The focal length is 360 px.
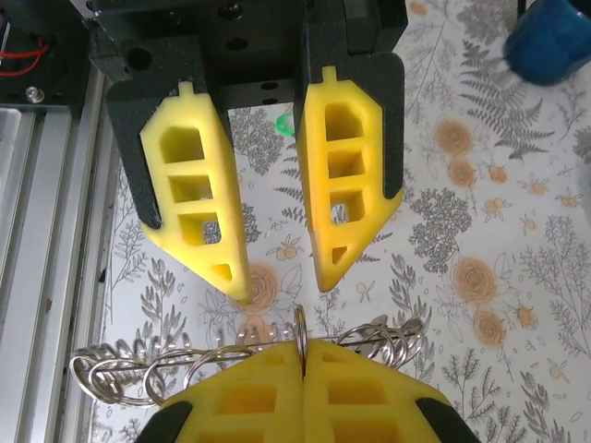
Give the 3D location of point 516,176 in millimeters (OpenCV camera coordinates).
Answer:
(221, -45, 362)

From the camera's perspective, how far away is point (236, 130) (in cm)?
33.9

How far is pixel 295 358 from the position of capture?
0.260ft

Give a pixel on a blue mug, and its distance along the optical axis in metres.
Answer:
[554, 37], 0.354 metres

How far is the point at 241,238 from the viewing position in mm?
110

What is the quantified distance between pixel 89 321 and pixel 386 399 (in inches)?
10.79

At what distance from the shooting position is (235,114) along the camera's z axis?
0.34 m

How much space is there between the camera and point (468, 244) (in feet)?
1.08

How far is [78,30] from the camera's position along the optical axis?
13.06 inches

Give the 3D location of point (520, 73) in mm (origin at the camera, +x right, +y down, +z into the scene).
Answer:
(252, -168, 405)

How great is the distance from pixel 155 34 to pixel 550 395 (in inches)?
14.64

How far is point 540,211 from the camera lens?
352 millimetres

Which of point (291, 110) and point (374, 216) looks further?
point (291, 110)

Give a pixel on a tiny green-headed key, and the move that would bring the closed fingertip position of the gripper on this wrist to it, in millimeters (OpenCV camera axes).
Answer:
(282, 122), offset (-17, -131, 253)

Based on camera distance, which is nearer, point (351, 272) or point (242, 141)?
point (351, 272)

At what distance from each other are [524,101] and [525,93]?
0.01m

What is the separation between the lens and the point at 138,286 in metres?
0.28

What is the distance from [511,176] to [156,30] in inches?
14.50

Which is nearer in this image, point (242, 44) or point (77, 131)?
point (242, 44)
